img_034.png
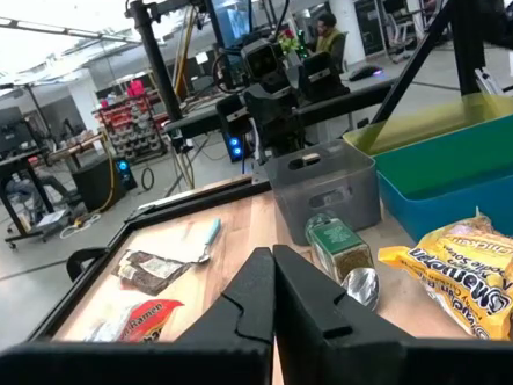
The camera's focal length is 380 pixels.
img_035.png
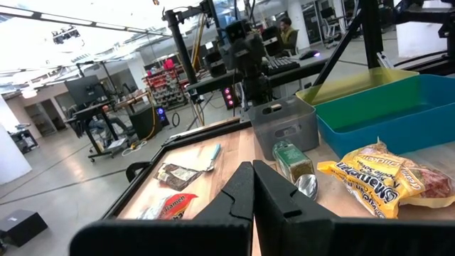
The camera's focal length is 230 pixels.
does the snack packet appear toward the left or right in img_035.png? right
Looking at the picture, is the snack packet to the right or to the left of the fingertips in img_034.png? right
